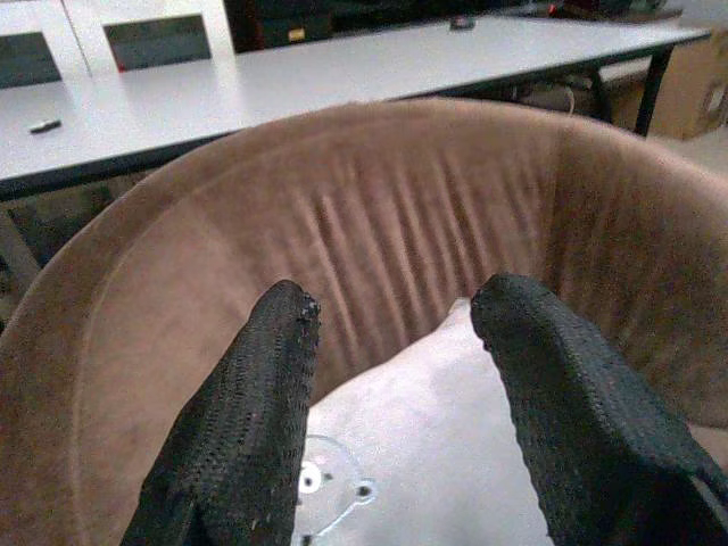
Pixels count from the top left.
> Next: the surface at (19, 34) or the surface at (366, 130), which is closer to the camera?
the surface at (366, 130)
> Identify the one closer to the camera: the surface at (691, 347) or the surface at (183, 431).
the surface at (183, 431)
> Is the camera closer to the surface at (579, 71) than to the surface at (99, 314)?
nope
> Need depth of the surface at (398, 164) from the camera.
58.5 centimetres
